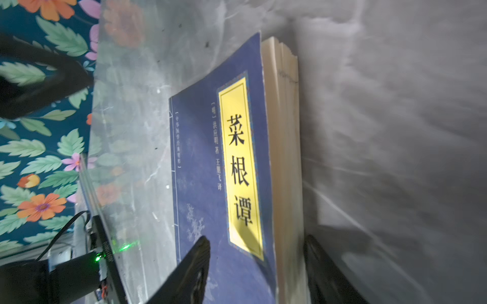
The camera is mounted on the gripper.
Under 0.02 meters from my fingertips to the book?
No.

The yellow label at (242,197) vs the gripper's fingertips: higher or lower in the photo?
Higher.

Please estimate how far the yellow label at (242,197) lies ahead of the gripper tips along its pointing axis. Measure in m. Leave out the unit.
0.013

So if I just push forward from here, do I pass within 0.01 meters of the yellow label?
No.

